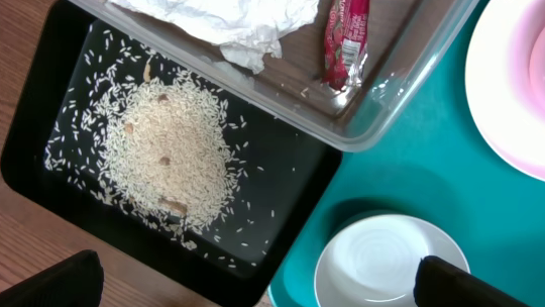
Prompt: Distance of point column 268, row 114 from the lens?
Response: 30 centimeters.

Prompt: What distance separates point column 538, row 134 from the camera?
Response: 27 centimeters.

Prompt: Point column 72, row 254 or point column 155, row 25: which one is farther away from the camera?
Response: Point column 72, row 254.

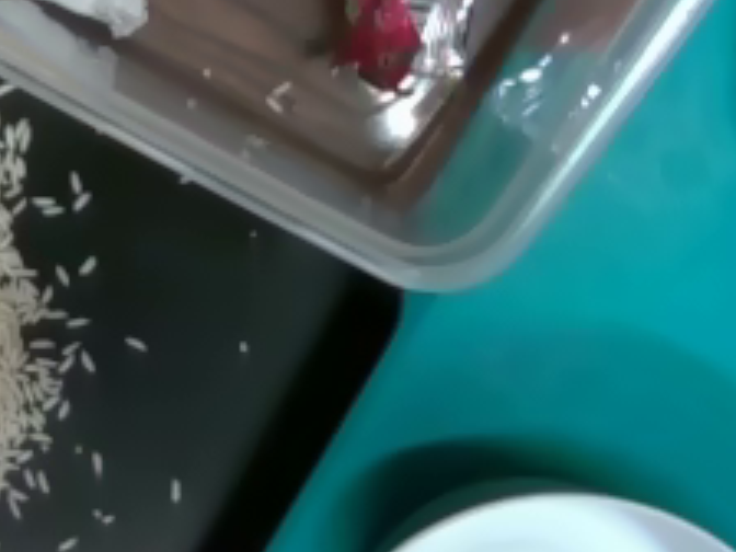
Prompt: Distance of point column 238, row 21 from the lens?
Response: 29 centimeters.

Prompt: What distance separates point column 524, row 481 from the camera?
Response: 31 centimeters.

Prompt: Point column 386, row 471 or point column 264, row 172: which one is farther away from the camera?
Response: Point column 386, row 471.

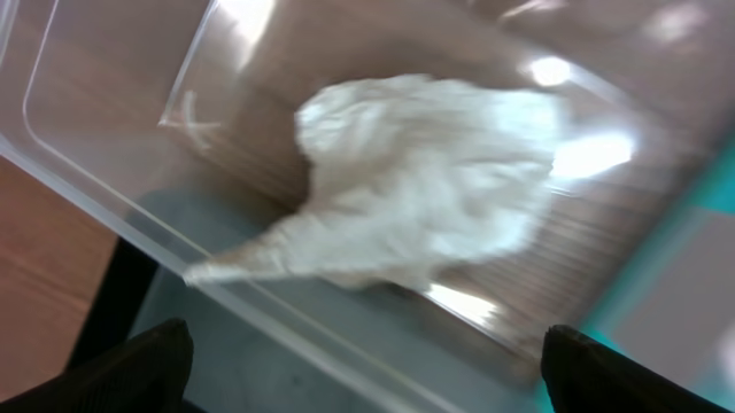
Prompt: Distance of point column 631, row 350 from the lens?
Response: 22 centimeters.

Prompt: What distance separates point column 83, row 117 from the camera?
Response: 26 centimeters.

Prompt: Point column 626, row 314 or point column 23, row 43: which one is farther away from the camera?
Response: Point column 23, row 43.

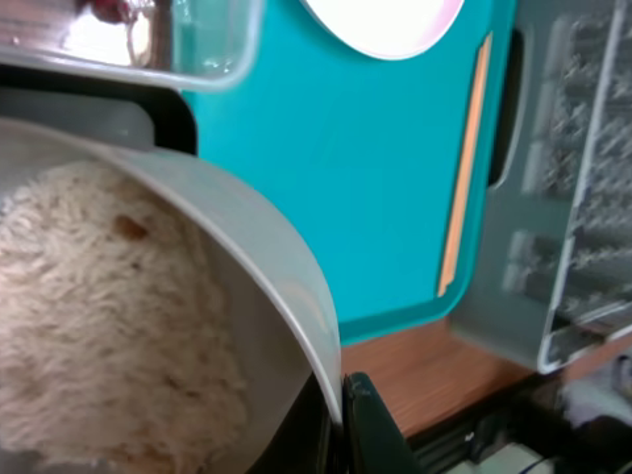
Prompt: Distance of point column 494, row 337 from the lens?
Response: 42 centimeters.

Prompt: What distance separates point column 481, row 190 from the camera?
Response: 42 centimeters.

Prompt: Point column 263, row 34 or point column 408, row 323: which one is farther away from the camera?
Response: Point column 408, row 323.

